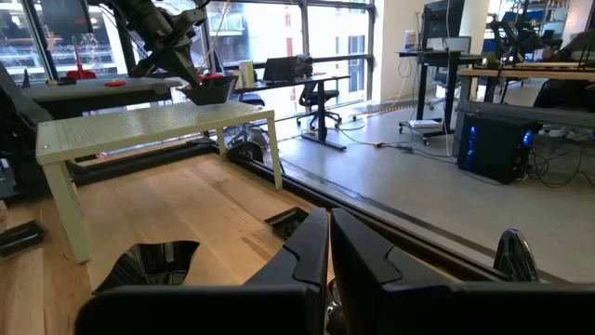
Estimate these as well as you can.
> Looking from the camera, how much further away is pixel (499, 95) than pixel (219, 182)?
226.4cm.
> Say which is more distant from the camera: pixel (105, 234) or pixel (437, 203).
Pixel (437, 203).
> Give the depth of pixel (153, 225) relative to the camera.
46.7cm.
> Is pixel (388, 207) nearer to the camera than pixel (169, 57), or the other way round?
Pixel (169, 57).
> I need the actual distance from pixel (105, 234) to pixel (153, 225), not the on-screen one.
6.8cm.
